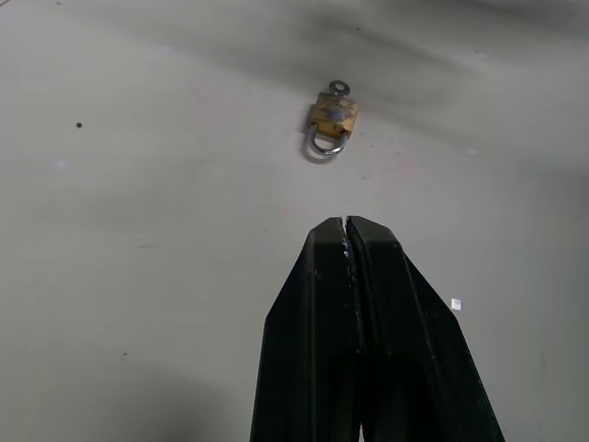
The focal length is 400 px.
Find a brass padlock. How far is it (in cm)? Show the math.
Location: (333, 116)
Endpoints: (312, 111), (354, 125)
Span in pixels = sqrt((354 - 312)^2 + (125 - 111)^2) = 44 px
Real span ≈ 2.2 cm
Depth = focal length * real span / span in pixels = 400 * 2.2 / 44 = 20.0 cm
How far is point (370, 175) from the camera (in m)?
0.198
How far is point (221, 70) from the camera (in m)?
0.223
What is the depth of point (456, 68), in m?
0.258
